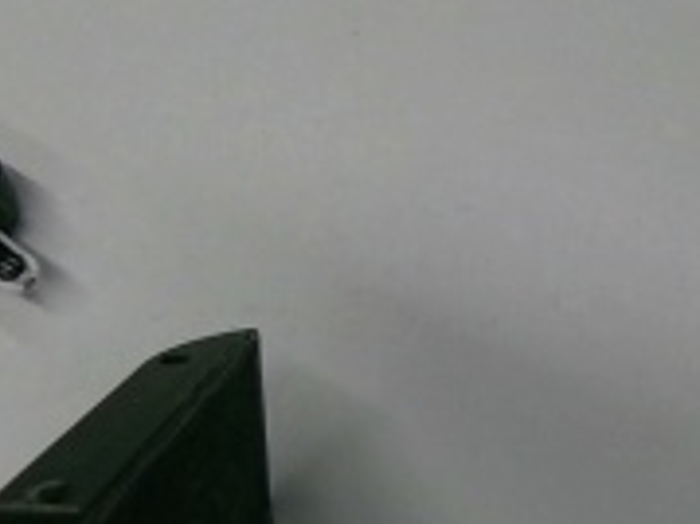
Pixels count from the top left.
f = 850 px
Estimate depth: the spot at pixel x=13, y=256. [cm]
Close to 12.3 cm.
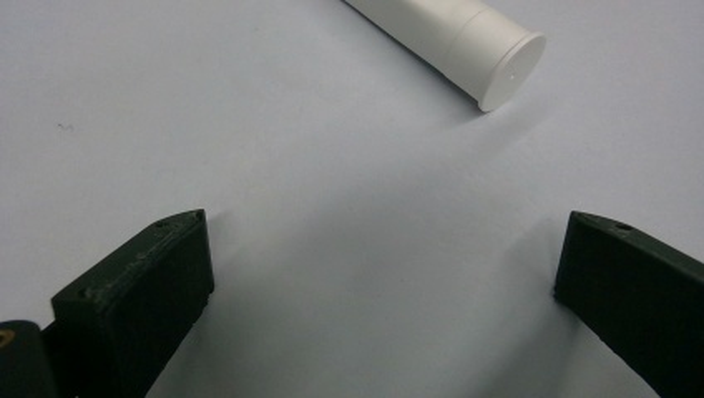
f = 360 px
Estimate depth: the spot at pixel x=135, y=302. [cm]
Close to 6.0 cm.
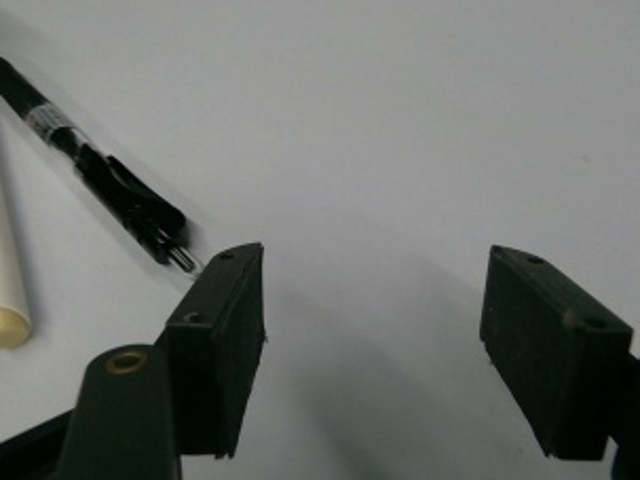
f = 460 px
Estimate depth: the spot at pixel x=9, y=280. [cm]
Close to 13.3 cm.
